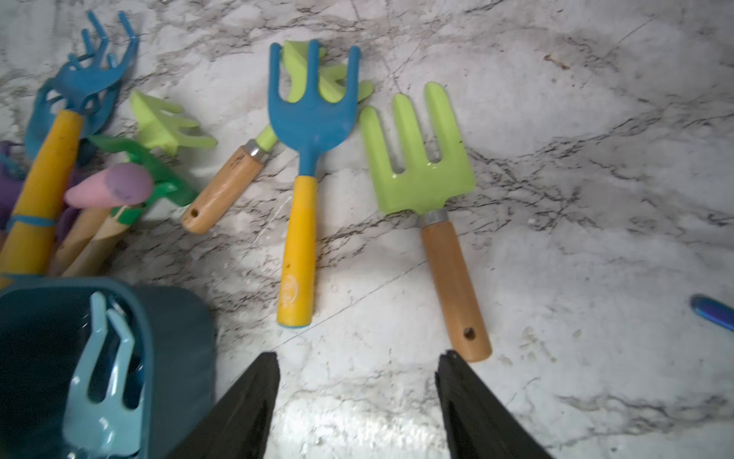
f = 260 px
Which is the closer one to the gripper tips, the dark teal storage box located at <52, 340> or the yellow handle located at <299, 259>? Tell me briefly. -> closer: the yellow handle
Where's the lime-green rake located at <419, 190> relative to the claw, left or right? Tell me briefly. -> The lime-green rake located at <419, 190>? right.
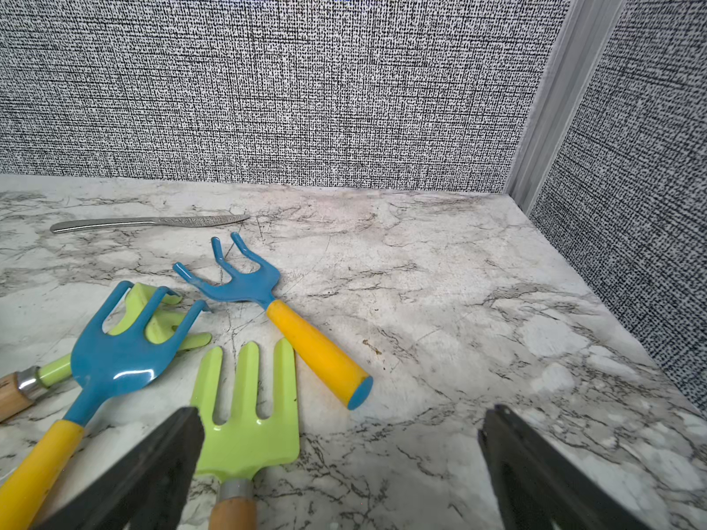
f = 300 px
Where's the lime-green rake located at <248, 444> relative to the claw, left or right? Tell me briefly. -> The lime-green rake located at <248, 444>? left.
